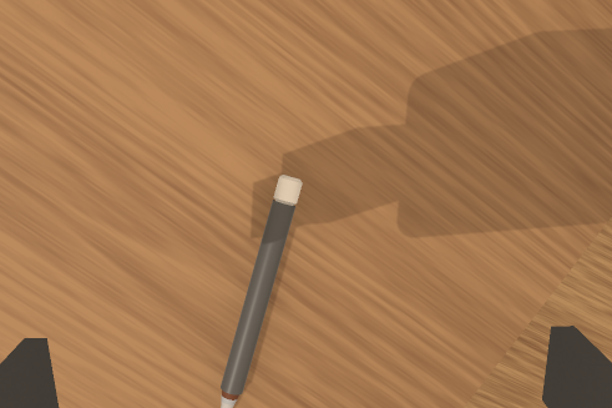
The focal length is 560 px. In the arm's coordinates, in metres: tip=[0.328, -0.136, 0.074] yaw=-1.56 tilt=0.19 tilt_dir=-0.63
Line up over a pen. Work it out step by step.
Pen: at (258, 292)
Where the gripper would land: (272, 282)
Offset right in the picture ≈ -0.005 m
Offset up in the picture ≈ -0.003 m
Picture right, in the arm's axes = (cos(yaw), sin(yaw)) = (cos(-1.56), sin(-1.56)) = (0.011, -1.000)
Picture up, in the arm's axes = (-sin(yaw), cos(yaw)) = (1.000, 0.011)
Move = offset right · picture right + offset up · picture up = -0.005 · (0.011, -1.000) + (-0.003) · (1.000, 0.011) = (-0.003, 0.005) m
Target = tip + move = (0.328, -0.136) + (-0.003, 0.005) = (0.325, -0.131) m
Distance to move = √((-0.003)² + 0.005²) = 0.006 m
Lined up to begin with (within 0.02 m)? 0.006 < 0.02, so yes
